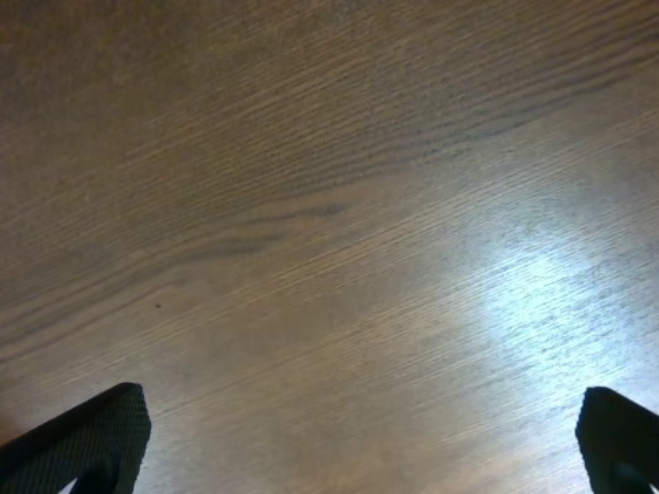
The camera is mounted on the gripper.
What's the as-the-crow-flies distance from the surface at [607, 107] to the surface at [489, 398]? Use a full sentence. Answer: Taking depth into account, the surface at [607, 107] and the surface at [489, 398] are 19.4 cm apart.
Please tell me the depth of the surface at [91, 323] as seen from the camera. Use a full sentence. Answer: The surface at [91, 323] sits 26.4 cm from the camera.
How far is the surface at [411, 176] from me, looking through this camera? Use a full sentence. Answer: Looking through the camera, the surface at [411, 176] is about 23.8 cm away.
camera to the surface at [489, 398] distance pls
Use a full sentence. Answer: The surface at [489, 398] is at a depth of 29.4 cm.
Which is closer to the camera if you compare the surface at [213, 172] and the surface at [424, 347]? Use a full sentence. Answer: When the surface at [213, 172] and the surface at [424, 347] are compared by distance to the camera, the closer is the surface at [213, 172].
